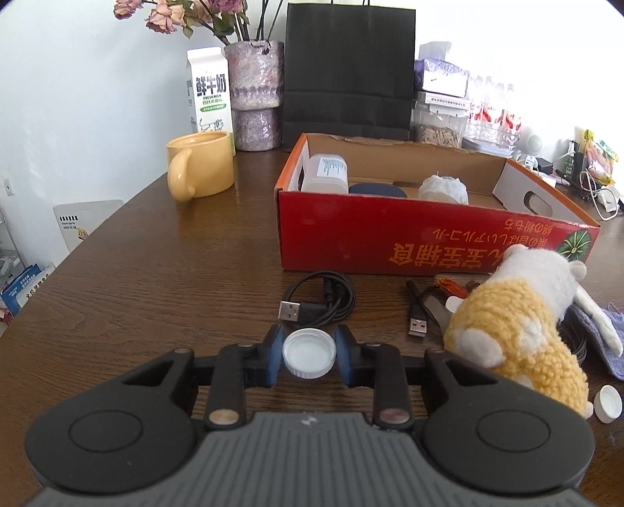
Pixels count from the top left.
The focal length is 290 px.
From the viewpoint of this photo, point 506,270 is 141 mm away.
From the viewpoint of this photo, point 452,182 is 274 mm away.
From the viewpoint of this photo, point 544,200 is 283 mm away.
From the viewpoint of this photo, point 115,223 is 321 mm away.
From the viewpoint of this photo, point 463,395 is 63 mm away.
